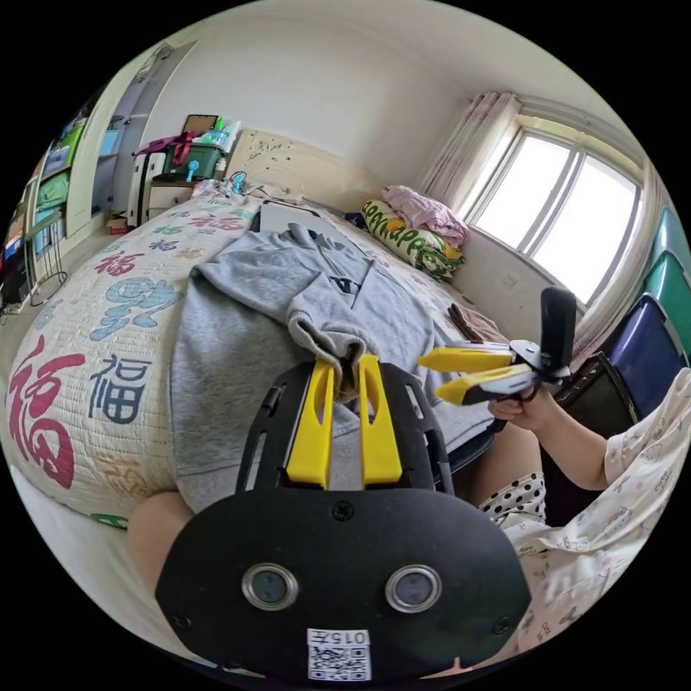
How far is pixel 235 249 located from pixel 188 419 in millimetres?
456

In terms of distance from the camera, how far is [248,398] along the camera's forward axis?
8.36 inches

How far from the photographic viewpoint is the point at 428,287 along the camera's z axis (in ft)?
3.615

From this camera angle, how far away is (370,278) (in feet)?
2.048

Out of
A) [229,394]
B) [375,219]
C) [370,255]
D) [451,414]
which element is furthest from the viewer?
[375,219]

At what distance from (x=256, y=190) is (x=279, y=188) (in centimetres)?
33.1

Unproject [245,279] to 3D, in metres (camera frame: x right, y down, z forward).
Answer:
(-0.201, -0.133, 0.370)

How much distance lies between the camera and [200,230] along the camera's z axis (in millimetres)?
523

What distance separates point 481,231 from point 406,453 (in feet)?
7.356

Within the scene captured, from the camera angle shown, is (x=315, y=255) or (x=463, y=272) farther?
(x=463, y=272)

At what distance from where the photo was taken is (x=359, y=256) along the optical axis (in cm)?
80.4

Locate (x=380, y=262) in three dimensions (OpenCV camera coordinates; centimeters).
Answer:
(18.3, -43.1, 100.1)

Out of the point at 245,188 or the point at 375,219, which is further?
the point at 375,219

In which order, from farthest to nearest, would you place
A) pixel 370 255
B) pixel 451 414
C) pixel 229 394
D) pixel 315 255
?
1. pixel 370 255
2. pixel 315 255
3. pixel 451 414
4. pixel 229 394

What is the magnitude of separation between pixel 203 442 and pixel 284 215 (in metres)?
1.222

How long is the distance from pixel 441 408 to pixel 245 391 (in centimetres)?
31.3

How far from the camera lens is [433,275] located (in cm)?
160.9

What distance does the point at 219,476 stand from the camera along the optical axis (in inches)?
5.59

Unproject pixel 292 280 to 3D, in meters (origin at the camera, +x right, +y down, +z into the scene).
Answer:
(-0.116, -0.143, 0.428)

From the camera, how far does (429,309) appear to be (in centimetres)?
77.6

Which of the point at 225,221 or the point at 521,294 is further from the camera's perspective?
the point at 521,294

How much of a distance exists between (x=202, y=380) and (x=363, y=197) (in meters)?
2.641

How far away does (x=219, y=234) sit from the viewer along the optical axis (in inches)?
21.57
